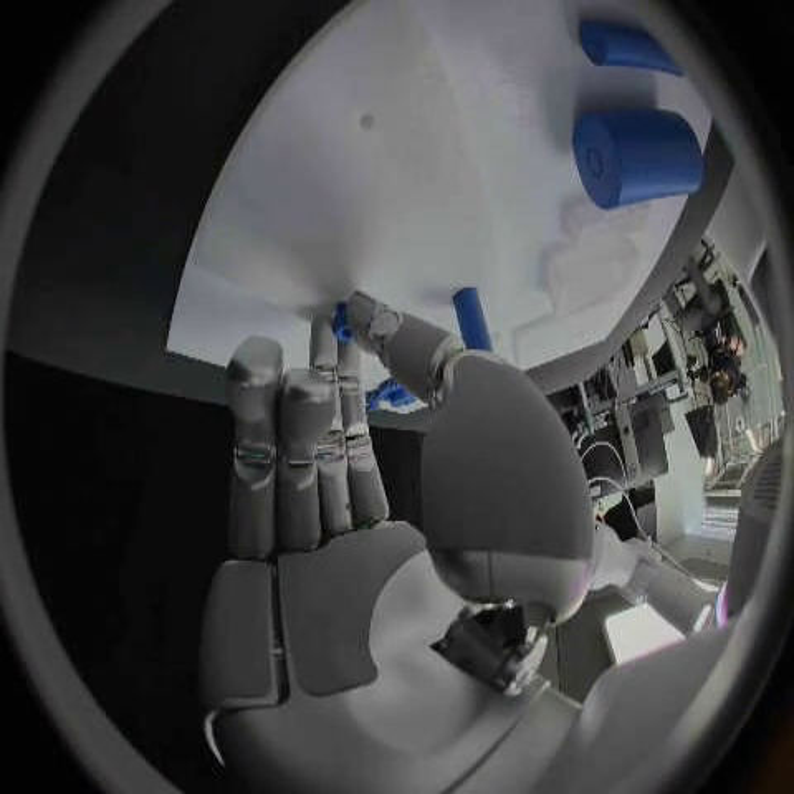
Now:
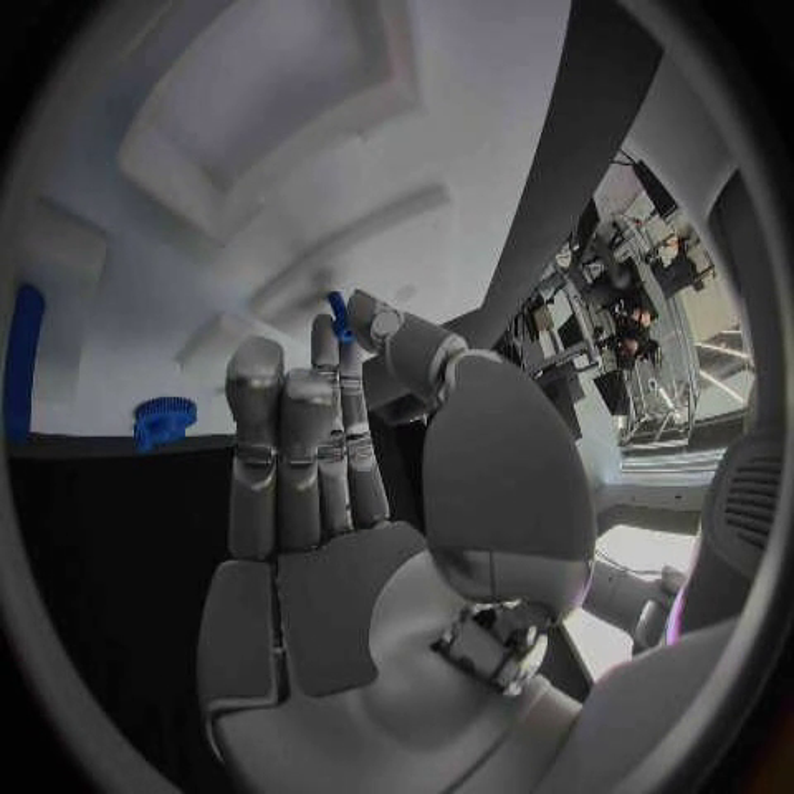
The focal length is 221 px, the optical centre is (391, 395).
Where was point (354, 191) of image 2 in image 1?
[583, 294]
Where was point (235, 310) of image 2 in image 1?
[507, 331]
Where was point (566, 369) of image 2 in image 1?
[658, 399]
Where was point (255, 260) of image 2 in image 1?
[535, 312]
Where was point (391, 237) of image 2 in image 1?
[585, 311]
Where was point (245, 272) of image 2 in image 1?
[527, 316]
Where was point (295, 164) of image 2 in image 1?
[574, 285]
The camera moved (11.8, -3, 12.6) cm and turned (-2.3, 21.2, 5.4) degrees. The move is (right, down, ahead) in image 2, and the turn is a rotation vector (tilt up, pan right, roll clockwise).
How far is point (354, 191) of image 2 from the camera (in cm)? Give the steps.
Match in image 1: (583, 294)
Lens distortion: too large to triangulate
Depth ≈ 7.2 cm
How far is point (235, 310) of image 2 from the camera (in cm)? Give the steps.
Match in image 1: (507, 331)
Lens distortion: too large to triangulate
Depth ≈ 10.1 cm
